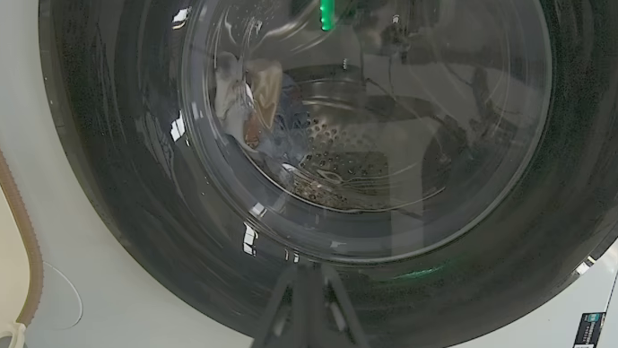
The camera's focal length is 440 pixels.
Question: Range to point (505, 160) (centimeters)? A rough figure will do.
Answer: Approximately 36 cm.

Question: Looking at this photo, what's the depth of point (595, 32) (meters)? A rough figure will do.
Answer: Point (595, 32) sits about 0.30 m away.

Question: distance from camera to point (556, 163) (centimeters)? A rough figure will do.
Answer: Roughly 34 cm from the viewpoint.

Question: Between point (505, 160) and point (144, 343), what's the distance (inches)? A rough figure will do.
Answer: approx 17 in

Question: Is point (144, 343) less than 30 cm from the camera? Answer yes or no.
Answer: no

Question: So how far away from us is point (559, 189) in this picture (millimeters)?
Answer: Close to 338 mm.

